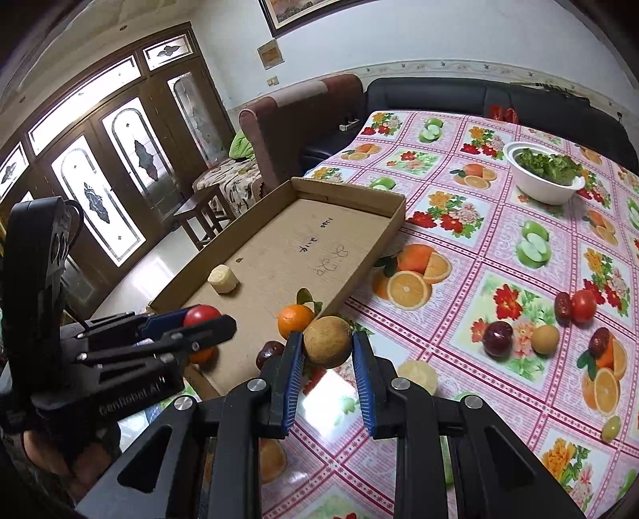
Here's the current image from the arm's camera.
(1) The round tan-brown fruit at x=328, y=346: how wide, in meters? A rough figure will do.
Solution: 0.02 m.
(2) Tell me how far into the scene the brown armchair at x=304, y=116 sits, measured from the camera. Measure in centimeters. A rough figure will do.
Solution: 126 cm.
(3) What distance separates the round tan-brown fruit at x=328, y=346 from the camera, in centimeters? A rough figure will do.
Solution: 11 cm.
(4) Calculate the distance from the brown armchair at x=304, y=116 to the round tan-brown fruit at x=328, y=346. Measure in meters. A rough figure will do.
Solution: 1.52 m.
